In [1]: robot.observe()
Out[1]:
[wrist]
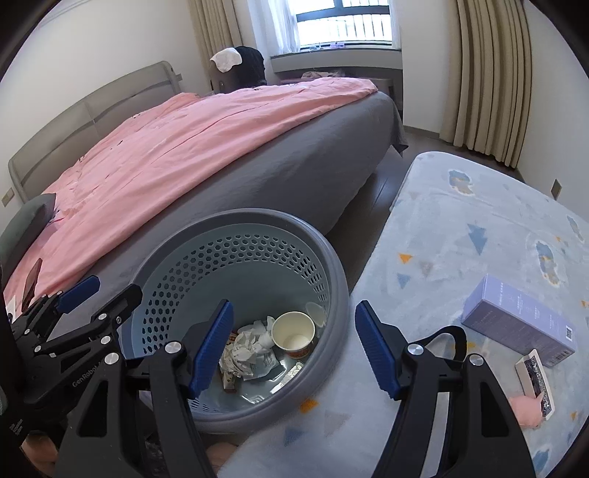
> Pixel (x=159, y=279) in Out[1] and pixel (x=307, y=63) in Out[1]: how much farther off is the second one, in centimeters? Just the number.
147.1
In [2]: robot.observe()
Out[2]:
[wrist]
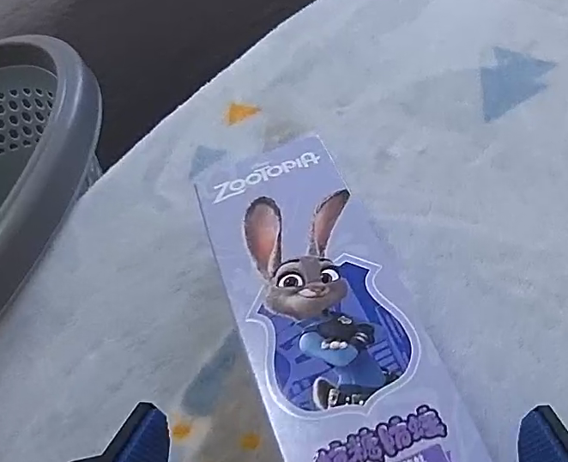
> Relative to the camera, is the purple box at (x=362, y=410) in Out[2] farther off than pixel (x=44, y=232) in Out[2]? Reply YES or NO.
NO
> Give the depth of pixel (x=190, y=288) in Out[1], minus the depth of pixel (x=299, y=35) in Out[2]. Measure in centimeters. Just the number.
6.3
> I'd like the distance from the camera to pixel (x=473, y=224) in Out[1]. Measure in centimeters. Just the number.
24.0
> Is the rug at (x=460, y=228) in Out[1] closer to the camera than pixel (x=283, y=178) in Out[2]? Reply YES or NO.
NO
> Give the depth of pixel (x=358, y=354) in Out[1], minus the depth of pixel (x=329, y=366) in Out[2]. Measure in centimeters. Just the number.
4.5
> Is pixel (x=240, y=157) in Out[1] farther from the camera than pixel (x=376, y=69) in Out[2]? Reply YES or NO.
YES
